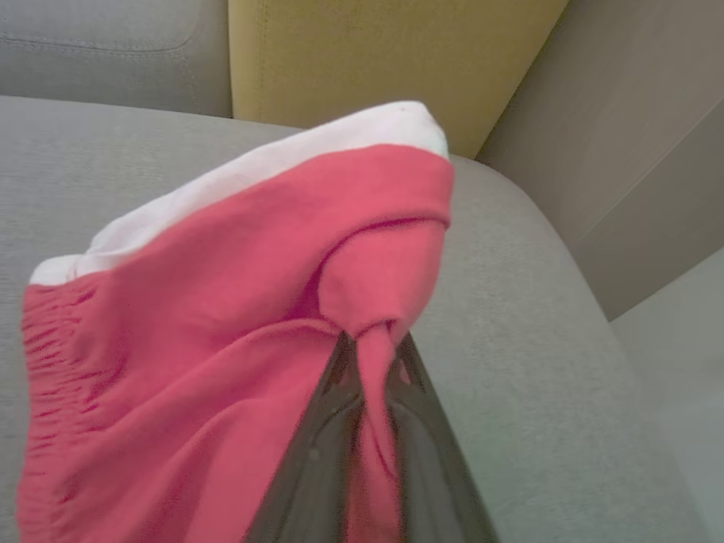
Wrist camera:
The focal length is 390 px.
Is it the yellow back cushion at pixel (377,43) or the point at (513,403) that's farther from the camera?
Comparing the point at (513,403) and the yellow back cushion at pixel (377,43), the more distant object is the yellow back cushion at pixel (377,43).
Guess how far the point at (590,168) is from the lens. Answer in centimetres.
From where the picture was taken, the point at (590,168) is about 40.0 cm away.
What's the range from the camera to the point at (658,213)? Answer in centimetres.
Along the camera's viewing axis, the point at (658,213) is 39.8 cm out.
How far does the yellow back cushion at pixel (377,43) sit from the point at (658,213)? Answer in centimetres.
Measured in 3D, the distance from the point at (658,213) to the yellow back cushion at pixel (377,43) is 32.8 cm.
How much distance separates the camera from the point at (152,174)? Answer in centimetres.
The distance between the lens and the point at (152,174) is 25.2 cm.
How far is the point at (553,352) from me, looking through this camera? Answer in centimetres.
Relative to the camera, the point at (553,352) sits at a depth of 25.7 cm.
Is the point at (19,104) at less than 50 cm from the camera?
yes
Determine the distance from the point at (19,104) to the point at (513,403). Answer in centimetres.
The point at (513,403) lies at a distance from the point at (19,104) of about 37.2 cm.
